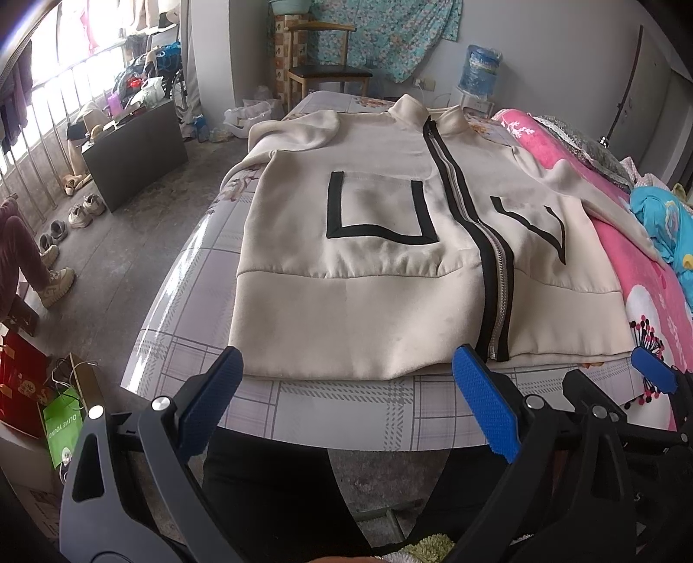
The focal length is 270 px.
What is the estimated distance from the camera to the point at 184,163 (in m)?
1.226

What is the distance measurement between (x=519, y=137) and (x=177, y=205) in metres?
1.367

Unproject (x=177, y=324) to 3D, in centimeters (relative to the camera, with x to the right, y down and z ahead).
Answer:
(-15.1, 4.3, 19.8)

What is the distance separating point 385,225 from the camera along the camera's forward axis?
0.908 feet

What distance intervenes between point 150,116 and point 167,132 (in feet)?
0.506

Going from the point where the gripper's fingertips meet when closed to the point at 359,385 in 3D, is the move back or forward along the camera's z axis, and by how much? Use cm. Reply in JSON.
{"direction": "forward", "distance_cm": 5.6}

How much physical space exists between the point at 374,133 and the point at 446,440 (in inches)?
18.57

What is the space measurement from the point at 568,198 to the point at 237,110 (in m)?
1.616

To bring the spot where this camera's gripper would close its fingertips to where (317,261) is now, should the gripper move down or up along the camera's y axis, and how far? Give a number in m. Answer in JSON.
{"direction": "up", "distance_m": 0.048}

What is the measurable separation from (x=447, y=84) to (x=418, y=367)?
2176mm

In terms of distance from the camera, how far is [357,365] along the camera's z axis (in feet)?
0.614

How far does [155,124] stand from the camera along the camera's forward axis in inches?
36.27

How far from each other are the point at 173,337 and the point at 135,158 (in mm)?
1357

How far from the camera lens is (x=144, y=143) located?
929 mm

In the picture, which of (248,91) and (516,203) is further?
(248,91)

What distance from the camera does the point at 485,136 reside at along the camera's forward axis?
0.540 metres

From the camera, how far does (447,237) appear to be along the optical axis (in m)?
0.258

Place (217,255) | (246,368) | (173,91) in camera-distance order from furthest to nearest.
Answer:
(173,91)
(217,255)
(246,368)

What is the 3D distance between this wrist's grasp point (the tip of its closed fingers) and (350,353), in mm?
66

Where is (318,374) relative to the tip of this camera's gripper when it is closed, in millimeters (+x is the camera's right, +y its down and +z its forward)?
(-21, 36, 51)

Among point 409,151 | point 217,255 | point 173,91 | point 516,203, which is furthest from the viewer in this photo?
point 173,91

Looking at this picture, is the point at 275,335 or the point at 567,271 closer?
the point at 275,335

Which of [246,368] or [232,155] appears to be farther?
[232,155]

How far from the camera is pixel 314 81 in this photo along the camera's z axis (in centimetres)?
110.7

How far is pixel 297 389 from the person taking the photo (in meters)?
0.180

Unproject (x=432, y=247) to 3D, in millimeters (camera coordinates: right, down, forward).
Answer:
(82, -28, 249)

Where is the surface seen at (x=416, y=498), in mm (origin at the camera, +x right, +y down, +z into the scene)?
(171, 554, 473)
